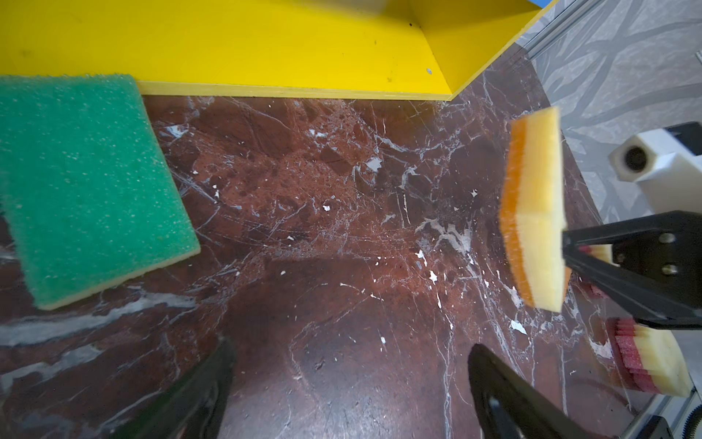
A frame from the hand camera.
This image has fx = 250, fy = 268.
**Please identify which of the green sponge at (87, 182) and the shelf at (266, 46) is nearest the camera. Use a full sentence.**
Of the green sponge at (87, 182) and the shelf at (266, 46), nearest the camera position is the green sponge.

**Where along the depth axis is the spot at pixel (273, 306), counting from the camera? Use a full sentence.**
The camera is separated from the spot at pixel (273, 306) by 17 cm.

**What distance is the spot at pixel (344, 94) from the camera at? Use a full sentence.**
Looking through the camera, the spot at pixel (344, 94) is about 27 cm away.

